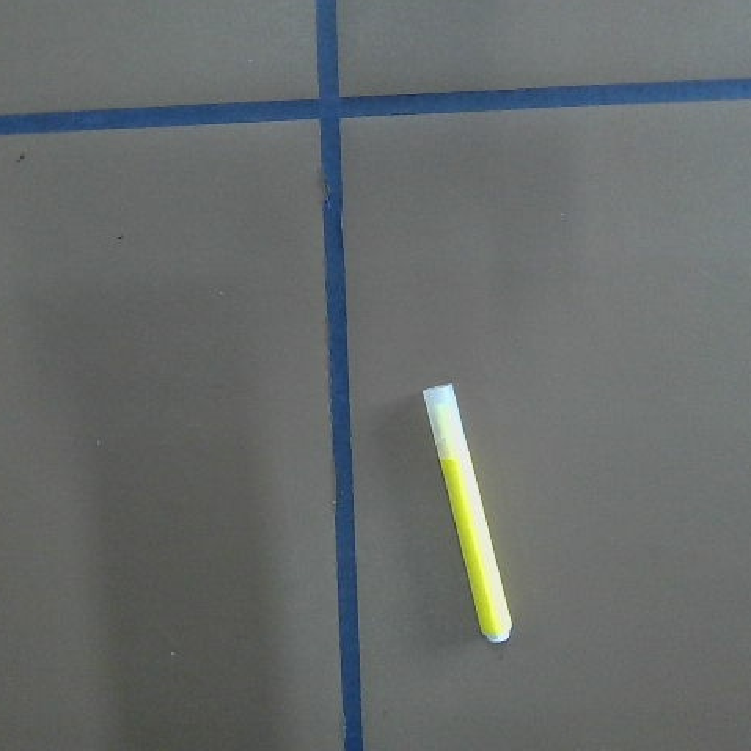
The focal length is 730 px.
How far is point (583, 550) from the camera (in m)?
0.372
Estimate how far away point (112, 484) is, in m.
0.377
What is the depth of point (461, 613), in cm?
37.5
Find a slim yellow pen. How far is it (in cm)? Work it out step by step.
Position in the image: (442, 404)
Edges: (437, 388), (499, 641)
Apparent size = √((499 − 437)² + (641 − 388)²) = 260 px
Actual size ≈ 13.0 cm
Depth = focal length × actual size ÷ apparent size = 730 × 13.0 ÷ 260 = 36.5 cm
